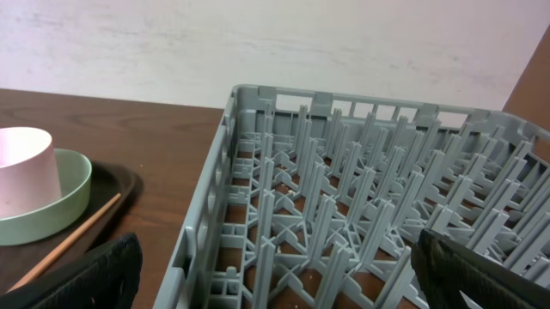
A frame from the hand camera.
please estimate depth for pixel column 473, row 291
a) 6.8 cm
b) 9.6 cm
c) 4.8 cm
a
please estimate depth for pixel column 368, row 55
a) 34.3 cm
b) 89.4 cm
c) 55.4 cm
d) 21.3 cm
c
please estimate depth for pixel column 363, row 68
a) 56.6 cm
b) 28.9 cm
a
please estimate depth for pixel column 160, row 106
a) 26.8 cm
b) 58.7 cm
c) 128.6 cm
b
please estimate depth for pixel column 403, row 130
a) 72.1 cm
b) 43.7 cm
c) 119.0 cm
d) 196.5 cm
b
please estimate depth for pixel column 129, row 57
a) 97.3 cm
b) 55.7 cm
b
